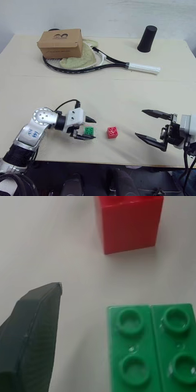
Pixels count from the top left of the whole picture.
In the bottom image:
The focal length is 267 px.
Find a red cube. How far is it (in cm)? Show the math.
Position in the image: (127, 212)
Endpoints: (98, 210), (163, 200)
Span in pixels = √((163 − 98)² + (210 − 200)²) = 66 px
True span ≈ 3.2 cm
Distance = focal length × true span ÷ span in pixels = 267 × 3.2 ÷ 66 = 12.9 cm
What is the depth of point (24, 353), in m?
0.062
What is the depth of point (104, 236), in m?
0.142
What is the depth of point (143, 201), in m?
0.128
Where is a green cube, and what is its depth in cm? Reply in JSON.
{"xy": [161, 354], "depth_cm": 9.0}
